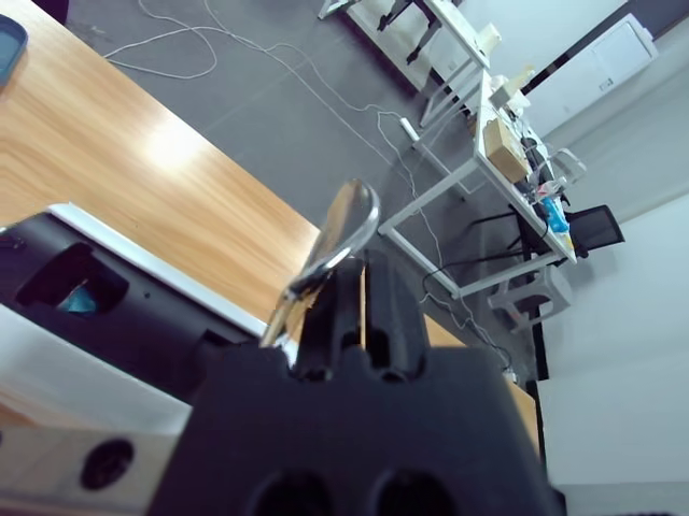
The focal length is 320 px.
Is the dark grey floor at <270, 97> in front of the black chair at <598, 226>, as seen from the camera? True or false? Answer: true
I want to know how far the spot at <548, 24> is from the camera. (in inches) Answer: 129.8 inches
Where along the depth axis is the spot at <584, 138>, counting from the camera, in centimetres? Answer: 369.2 centimetres
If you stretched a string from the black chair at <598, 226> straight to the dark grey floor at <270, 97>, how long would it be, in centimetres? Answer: 260.8 centimetres
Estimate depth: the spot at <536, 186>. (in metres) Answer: 1.585 metres
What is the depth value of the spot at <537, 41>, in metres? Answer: 3.433 metres
